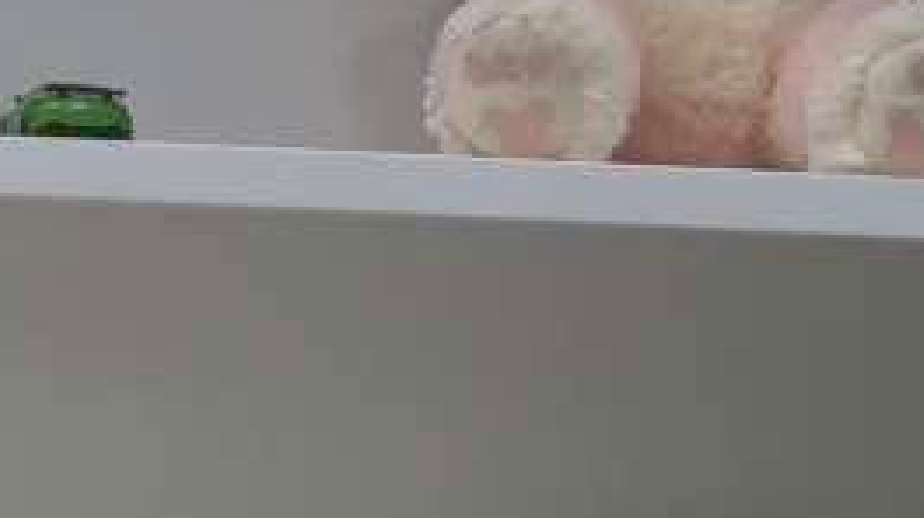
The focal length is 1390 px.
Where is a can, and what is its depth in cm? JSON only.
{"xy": [61, 106], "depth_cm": 47.6}
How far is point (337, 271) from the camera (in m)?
0.65
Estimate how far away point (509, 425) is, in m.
0.65
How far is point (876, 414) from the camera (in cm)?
64.5
